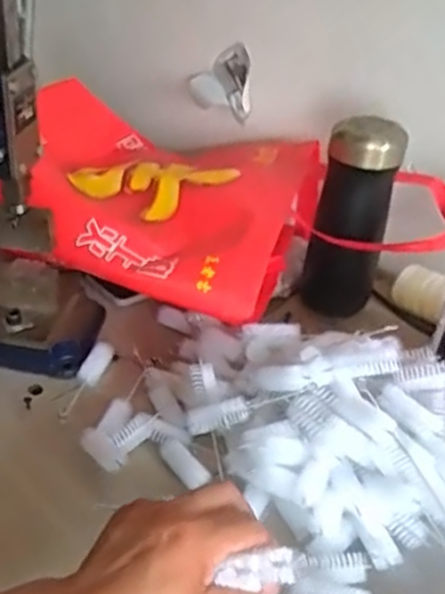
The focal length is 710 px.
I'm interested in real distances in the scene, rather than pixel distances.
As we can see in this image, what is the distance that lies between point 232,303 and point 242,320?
0.018 meters

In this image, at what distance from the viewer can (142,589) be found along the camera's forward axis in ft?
1.249

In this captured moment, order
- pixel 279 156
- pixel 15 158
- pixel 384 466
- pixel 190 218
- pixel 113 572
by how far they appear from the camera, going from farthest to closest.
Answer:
1. pixel 279 156
2. pixel 190 218
3. pixel 15 158
4. pixel 384 466
5. pixel 113 572

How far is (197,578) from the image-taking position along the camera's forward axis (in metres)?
0.388

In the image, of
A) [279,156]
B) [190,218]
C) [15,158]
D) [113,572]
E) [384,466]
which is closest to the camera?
[113,572]

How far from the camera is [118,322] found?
76.2 centimetres

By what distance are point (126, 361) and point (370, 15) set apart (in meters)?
0.490

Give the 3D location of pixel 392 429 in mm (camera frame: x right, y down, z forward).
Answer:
(114, 92, 507)

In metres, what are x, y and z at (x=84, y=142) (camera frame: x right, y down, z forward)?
(-0.183, -0.203, 0.922)

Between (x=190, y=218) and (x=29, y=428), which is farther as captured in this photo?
(x=190, y=218)

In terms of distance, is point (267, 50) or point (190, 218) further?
point (267, 50)

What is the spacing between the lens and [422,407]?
561mm

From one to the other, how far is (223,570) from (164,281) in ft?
1.022

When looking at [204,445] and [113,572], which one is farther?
[204,445]

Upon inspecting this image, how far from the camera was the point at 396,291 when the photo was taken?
0.814 meters

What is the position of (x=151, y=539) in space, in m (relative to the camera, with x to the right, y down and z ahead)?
(-0.040, 0.137, 0.395)

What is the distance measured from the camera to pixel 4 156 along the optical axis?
22.76 inches

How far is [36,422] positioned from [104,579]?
0.241 metres

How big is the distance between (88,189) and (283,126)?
30.2 centimetres

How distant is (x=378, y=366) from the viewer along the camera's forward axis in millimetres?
560

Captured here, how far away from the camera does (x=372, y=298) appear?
2.727 feet

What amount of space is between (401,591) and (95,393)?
30.0cm

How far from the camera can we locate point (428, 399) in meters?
0.571
